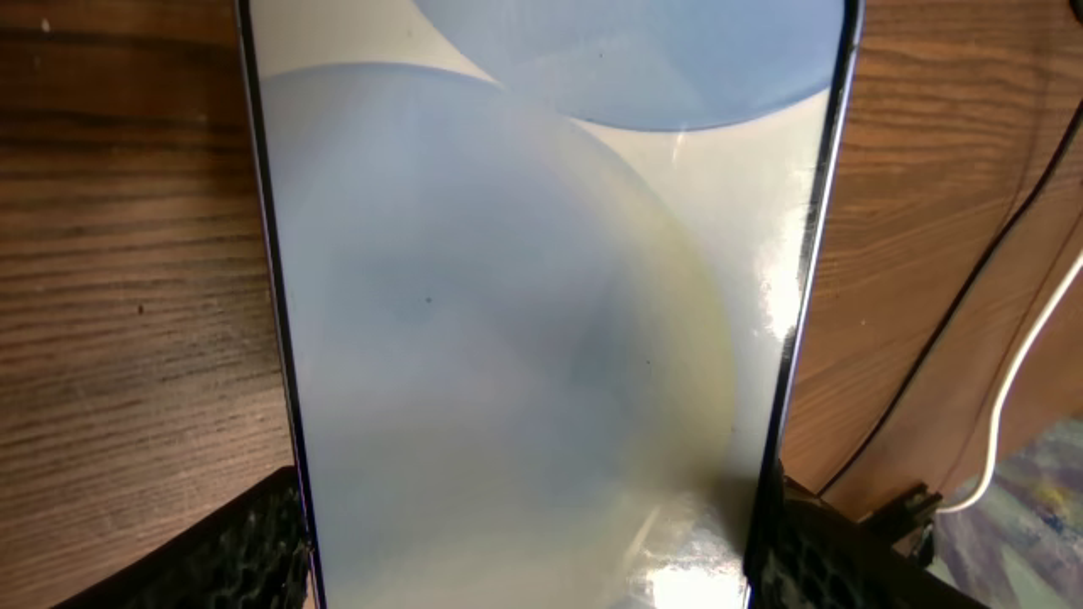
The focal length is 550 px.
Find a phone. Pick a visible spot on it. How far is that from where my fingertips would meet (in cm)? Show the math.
Where the fingertips would meet: pixel (537, 500), depth ≈ 9.5 cm
Phone: pixel (547, 161), depth ≈ 6.8 cm
Ahead = object depth - fingertip depth = 6.8 - 9.5 = -2.7 cm
Right of the fingertips ≈ 0.2 cm
Down from the fingertips ≈ -5.2 cm
Distance = sqrt(ahead^2 + right^2 + down^2) = sqrt((-2.7)^2 + 0.2^2 + (-5.2)^2) = 5.9 cm
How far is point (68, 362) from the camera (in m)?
0.122
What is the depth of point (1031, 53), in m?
0.265
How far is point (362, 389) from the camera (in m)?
0.080
